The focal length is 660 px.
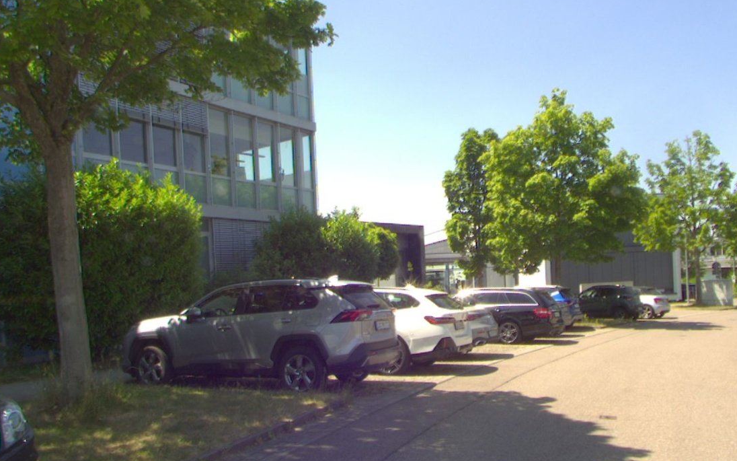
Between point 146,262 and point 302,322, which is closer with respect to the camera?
point 302,322

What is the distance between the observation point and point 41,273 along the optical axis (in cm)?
1223

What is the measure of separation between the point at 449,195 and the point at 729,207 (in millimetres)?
17369

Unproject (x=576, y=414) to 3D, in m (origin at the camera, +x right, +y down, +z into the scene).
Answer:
(2.53, 2.16, 7.87)

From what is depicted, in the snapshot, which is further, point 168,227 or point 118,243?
point 168,227

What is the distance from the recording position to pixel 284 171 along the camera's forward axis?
26.3m

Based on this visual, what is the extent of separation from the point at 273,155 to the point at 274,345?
19.9 m

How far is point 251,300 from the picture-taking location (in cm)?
985

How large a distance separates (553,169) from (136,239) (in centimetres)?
1653

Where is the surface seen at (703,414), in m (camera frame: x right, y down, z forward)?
(4.10, 2.17, 7.94)

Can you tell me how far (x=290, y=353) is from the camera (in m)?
9.25

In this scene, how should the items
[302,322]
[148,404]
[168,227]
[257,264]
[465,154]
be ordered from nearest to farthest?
[148,404] < [302,322] < [168,227] < [257,264] < [465,154]

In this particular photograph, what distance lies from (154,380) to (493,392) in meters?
5.27

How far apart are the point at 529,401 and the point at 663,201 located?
35191mm

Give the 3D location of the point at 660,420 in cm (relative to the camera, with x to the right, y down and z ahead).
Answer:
(339, 212, 751)

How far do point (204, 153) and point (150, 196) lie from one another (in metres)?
8.61

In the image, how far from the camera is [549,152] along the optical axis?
27.5m

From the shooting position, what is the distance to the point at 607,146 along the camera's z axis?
25408 millimetres

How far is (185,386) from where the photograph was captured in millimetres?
10628

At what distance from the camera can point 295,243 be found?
807 inches

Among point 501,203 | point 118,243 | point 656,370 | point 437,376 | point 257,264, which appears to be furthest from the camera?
point 501,203

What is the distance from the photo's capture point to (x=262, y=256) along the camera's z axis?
21.3 m

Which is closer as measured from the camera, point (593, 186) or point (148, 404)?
point (148, 404)
